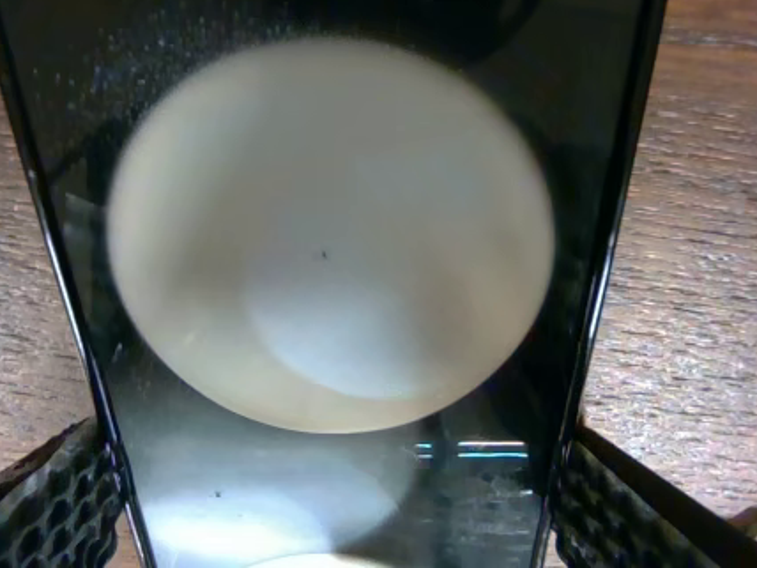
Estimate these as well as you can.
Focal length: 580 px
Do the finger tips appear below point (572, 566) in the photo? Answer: No.
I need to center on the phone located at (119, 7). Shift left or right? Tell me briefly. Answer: left
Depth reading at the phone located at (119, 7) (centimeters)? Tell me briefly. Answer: About 6.2 centimeters.
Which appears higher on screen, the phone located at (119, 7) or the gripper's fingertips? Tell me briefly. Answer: The phone located at (119, 7) is higher in the photo.
